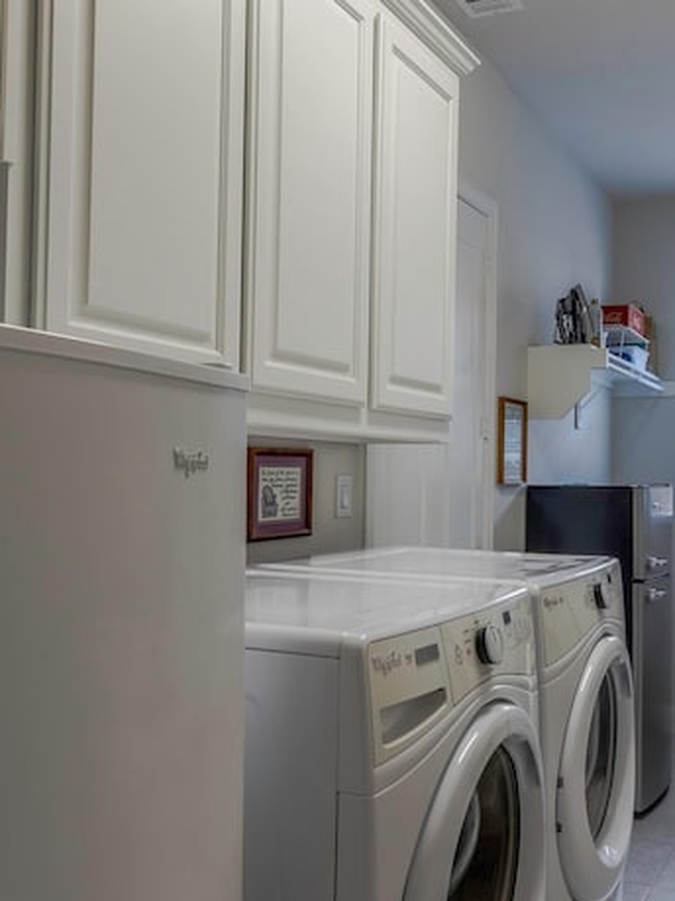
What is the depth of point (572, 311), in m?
3.766
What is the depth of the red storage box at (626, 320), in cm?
419.1
